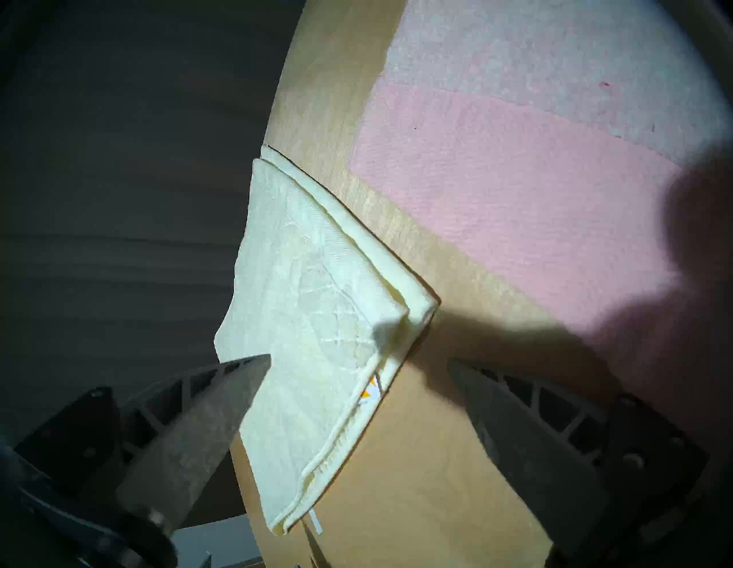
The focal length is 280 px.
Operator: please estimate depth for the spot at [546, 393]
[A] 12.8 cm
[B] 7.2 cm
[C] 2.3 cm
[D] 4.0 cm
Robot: B
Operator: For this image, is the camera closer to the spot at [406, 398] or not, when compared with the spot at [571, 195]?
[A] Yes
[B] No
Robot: B
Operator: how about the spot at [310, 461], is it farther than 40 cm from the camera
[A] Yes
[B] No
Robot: B
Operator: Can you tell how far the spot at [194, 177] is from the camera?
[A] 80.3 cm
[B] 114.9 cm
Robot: A
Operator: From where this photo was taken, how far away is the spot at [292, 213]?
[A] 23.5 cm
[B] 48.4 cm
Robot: A
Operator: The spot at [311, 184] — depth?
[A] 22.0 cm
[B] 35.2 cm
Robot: A
